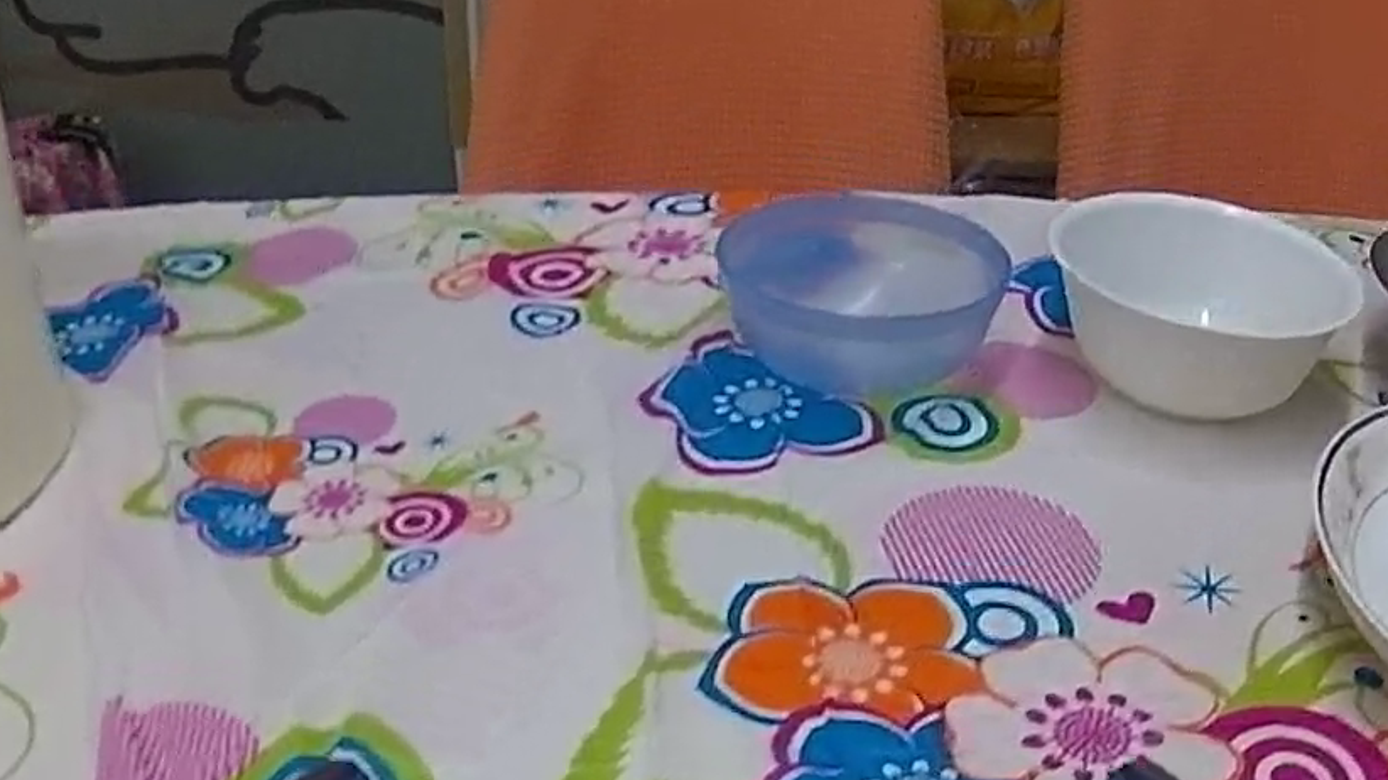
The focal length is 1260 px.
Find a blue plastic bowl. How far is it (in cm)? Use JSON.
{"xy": [829, 321], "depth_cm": 38.3}
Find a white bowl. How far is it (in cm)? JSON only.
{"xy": [1223, 336], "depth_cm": 37.6}
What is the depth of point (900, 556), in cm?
35.7
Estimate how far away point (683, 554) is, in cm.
35.4
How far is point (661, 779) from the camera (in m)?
0.284
